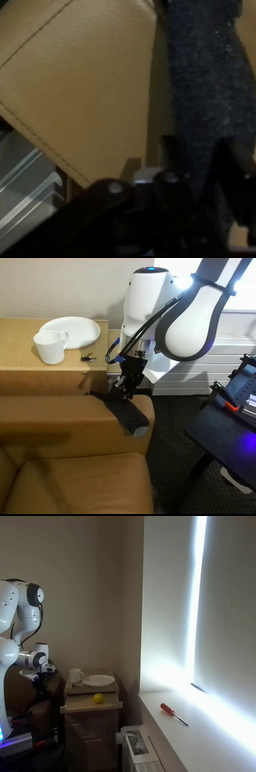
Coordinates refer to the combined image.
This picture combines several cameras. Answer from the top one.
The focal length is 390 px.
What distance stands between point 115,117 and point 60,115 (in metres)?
0.032

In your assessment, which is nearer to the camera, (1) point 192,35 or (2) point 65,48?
(1) point 192,35

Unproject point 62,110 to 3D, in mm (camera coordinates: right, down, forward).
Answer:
(-37, -10, 219)

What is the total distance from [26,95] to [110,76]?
4.8cm

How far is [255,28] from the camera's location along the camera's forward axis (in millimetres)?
408

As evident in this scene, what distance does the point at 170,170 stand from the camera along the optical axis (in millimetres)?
134

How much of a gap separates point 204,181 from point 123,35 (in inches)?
3.64

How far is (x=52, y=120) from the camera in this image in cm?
21.9

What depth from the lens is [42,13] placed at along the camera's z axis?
0.675ft

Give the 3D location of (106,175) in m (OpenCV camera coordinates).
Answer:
(-0.013, 0.029, 0.236)

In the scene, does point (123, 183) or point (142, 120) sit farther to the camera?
point (142, 120)

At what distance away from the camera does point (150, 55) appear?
0.711 feet

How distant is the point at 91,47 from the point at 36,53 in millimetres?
30

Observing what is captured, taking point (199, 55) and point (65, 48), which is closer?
point (199, 55)

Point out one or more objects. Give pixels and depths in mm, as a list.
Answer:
- sock [210, 67]: 178 mm

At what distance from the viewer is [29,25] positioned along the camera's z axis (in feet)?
0.679

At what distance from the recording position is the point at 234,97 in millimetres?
179

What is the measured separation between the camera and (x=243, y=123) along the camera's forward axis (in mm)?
181
